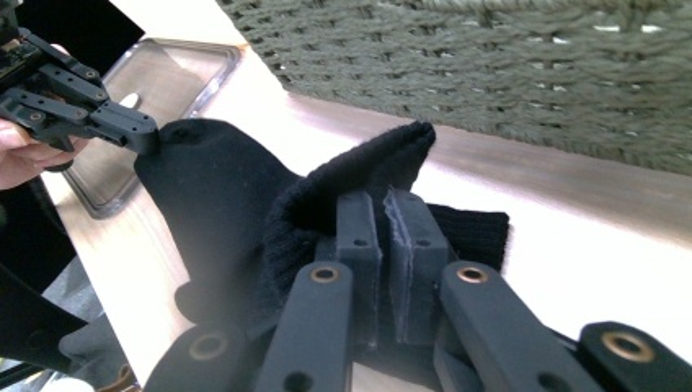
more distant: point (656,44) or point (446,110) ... point (446,110)
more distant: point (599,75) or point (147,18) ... point (147,18)
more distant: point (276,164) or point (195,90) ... point (195,90)
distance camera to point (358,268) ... 78 mm
